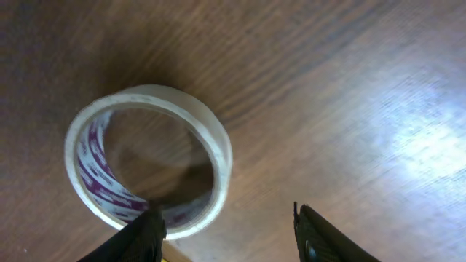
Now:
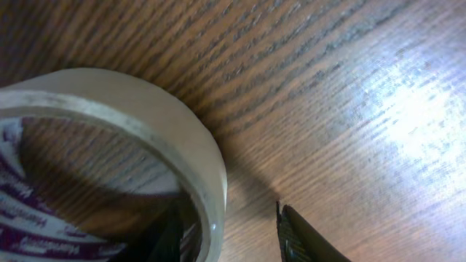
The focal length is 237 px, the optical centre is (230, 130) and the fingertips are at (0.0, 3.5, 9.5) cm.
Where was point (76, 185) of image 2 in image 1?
[133, 159]
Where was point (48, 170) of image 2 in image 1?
[118, 148]
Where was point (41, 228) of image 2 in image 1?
[110, 186]
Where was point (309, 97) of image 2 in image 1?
[281, 105]
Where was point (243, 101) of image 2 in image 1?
[242, 106]
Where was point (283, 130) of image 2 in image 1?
[267, 125]
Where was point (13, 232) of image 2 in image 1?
[97, 184]
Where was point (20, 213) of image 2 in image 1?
[100, 174]
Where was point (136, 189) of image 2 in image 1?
[173, 163]
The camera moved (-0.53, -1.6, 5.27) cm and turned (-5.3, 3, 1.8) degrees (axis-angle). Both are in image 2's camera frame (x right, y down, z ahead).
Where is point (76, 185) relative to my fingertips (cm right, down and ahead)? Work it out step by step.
In image 1: (133, 159)
Lens distortion: small
Corrected for the turn = (133, 159) rotated by (5.3, -3, -1.8) degrees = (120, 141)
Disparity in x = 120 - 76 = 44 px
Pixels from centre = 120 - 230 = -110 px
Depth = (focal length × move right - pixels from centre × move ahead) / disparity = (237 × (-0.53) - (-110) × 5.27) / 44 = (-125.61 - (-579.7)) / 44 = 454.09 / 44 = 10.3 cm
Right of the camera = (x - centre x) × depth / focal length = (76 - 230) × 10.3 / 237 = -6.7 cm
Down from the camera = (y - centre y) × depth / focal length = (185 - 130) × 10.3 / 237 = 2.4 cm
From the fingertips = (right, down, depth) - fingertips = (-6.7, 2.4, 10.3) - (0.0, 3.5, 9.5) = (-6.7, -1.1, 0.8) cm
Between the fingers? no
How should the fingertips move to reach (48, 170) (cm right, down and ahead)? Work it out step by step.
In image 1: (118, 148)
Lens distortion: small
Corrected for the turn = (118, 148) rotated by (5.3, -3, -1.8) degrees = (103, 130)
Disparity in x = 103 - 48 = 55 px
Pixels from centre = 103 - 230 = -127 px
Depth = (focal length × move right - pixels from centre × move ahead) / disparity = (237 × (-0.53) - (-127) × 5.27) / 55 = (-125.61 - (-669.29)) / 55 = 543.68 / 55 = 9.9 cm
Right of the camera = (x - centre x) × depth / focal length = (48 - 230) × 9.9 / 237 = -7.6 cm
Down from the camera = (y - centre y) × depth / focal length = (170 - 130) × 9.9 / 237 = 1.7 cm
From the fingertips = (right, down, depth) - fingertips = (-7.6, 1.7, 9.9) - (0.0, 3.5, 9.5) = (-7.6, -1.8, 0.4) cm
Between the fingers? no
